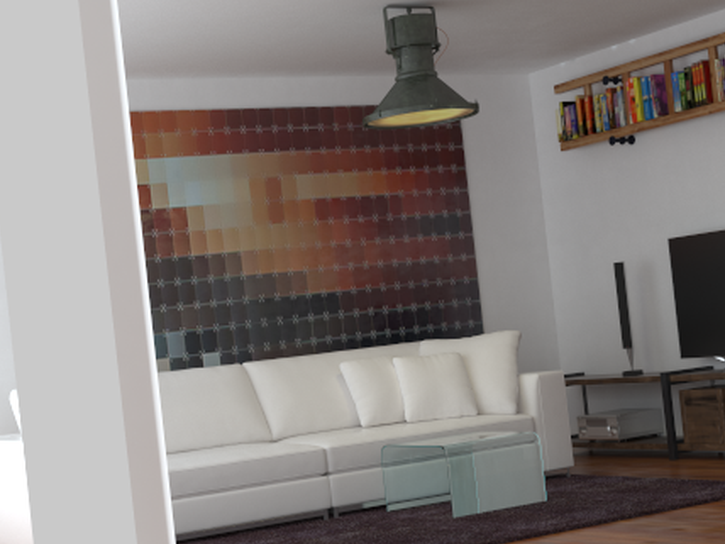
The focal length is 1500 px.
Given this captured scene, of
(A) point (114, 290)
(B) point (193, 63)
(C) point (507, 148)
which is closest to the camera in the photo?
(A) point (114, 290)

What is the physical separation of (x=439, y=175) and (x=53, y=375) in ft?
18.9

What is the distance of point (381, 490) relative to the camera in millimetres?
7552

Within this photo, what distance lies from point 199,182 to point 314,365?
1.36 m

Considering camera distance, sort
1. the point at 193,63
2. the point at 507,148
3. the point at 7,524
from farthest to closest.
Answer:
the point at 507,148, the point at 193,63, the point at 7,524

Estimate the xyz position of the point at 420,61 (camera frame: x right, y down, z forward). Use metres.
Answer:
(0.28, -1.02, 7.42)

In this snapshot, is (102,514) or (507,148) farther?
(507,148)

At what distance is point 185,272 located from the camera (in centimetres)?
866

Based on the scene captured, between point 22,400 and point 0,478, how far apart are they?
270cm

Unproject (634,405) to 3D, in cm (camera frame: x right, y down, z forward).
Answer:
(169, 84, 950)

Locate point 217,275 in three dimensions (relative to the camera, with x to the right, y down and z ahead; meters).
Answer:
(-0.85, 0.02, 8.77)

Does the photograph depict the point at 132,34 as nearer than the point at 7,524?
No

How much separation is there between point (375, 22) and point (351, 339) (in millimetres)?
2181

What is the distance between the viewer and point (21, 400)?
440cm

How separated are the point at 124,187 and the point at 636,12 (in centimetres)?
524

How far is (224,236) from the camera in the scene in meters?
8.82

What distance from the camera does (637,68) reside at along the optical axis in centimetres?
907

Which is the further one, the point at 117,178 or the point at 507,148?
the point at 507,148

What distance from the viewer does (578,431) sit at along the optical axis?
9970 mm

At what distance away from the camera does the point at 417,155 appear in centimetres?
961

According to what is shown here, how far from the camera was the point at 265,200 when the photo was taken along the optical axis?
8.99 m

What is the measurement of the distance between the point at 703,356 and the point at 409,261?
191 centimetres

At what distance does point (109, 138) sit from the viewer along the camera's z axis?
3804 millimetres
